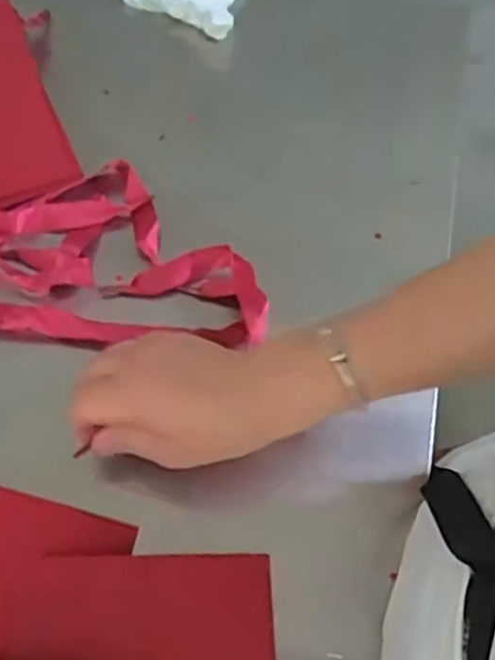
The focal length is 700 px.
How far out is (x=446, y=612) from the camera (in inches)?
12.89

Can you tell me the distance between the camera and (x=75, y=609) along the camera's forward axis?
390mm

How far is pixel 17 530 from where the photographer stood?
15.50 inches

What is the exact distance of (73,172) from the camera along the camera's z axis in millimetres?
545

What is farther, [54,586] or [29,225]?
[29,225]

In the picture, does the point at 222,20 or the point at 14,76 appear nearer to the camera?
the point at 14,76

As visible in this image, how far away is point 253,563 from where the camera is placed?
0.413m

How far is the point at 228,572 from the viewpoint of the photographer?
16.07 inches

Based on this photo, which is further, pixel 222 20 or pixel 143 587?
pixel 222 20

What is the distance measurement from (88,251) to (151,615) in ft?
0.857

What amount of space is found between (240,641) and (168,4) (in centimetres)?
53.4

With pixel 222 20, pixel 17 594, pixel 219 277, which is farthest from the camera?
pixel 222 20

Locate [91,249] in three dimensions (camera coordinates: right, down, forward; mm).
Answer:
(-116, -61, 525)

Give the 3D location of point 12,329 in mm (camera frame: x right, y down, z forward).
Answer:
(-161, -1, 485)

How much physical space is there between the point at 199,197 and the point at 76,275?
0.388 meters

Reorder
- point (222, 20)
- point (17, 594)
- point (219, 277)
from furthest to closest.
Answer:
point (222, 20) > point (219, 277) > point (17, 594)

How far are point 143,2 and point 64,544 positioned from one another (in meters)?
0.492

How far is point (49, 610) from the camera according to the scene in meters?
0.386

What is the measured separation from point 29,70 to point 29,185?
0.089 meters

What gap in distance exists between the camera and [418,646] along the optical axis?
1.087 feet

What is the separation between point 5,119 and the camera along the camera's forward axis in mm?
535

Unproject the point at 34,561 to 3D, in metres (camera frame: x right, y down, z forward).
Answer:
(-0.117, 0.127, 0.391)
